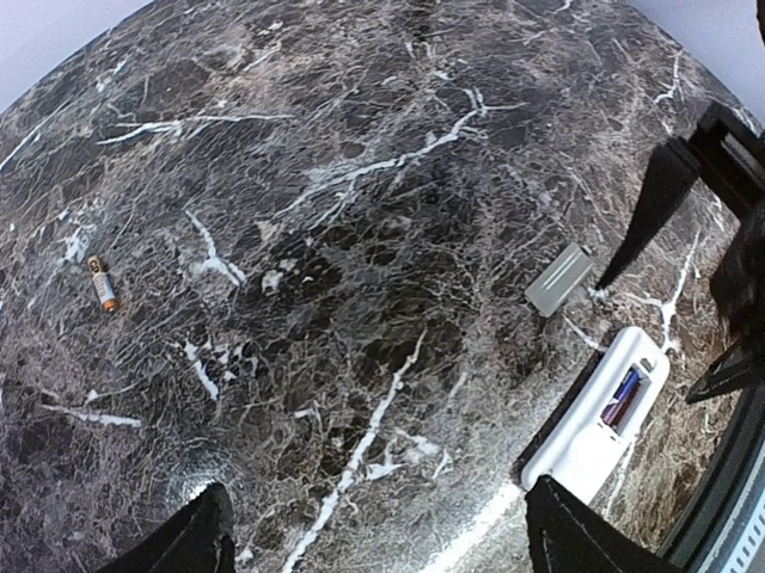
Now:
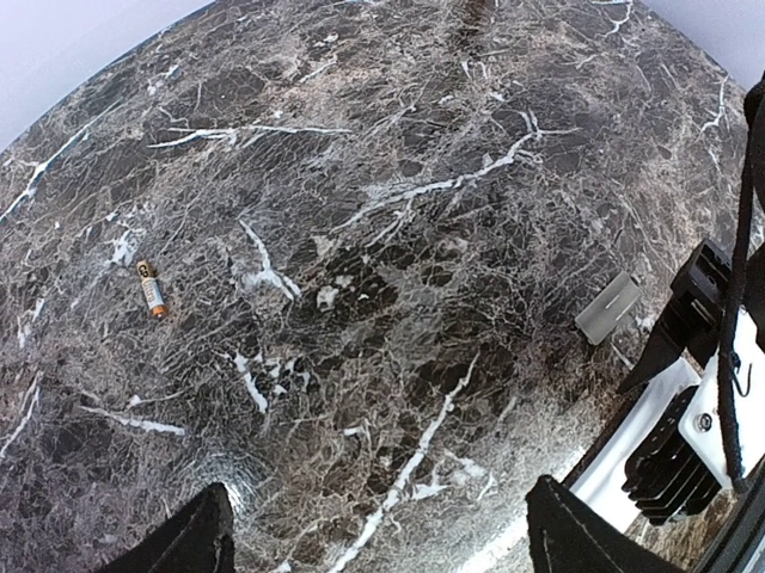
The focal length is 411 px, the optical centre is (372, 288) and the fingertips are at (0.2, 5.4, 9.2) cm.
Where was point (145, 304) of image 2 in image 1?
[97, 300]
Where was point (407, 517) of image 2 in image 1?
[362, 498]
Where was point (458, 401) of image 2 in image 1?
[407, 379]
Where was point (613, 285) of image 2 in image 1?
[563, 257]
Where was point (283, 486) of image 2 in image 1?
[239, 472]
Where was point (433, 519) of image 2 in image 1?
[389, 499]
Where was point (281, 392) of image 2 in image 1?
[231, 378]
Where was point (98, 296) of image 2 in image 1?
[53, 294]
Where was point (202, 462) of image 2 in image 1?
[159, 453]
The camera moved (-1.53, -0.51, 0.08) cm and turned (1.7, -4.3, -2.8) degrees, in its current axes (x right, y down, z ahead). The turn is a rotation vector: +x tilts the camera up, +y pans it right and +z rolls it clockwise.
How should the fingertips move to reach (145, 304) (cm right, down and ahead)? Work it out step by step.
In image 1: (97, 300)
Lens distortion: too large to triangulate
Estimated depth: about 24.9 cm
Right of the camera: about -15.4 cm
Down from the camera: about 1.1 cm
From the fingertips = (right, down, depth) - fingertips = (-15.4, 1.1, 24.9) - (0.2, 5.4, 9.2) = (-15.6, -4.3, 15.7) cm
Between the fingers? no
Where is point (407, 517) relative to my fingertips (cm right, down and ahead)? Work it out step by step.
In image 1: (362, 498)
Lens distortion: too large to triangulate
Estimated depth: about 20.8 cm
Right of the camera: about 2.0 cm
Down from the camera: about 13.1 cm
From the fingertips = (right, down, depth) - fingertips = (2.0, 13.1, 20.8) - (0.2, 5.4, 9.2) = (1.8, 7.7, 11.6) cm
Between the fingers? no
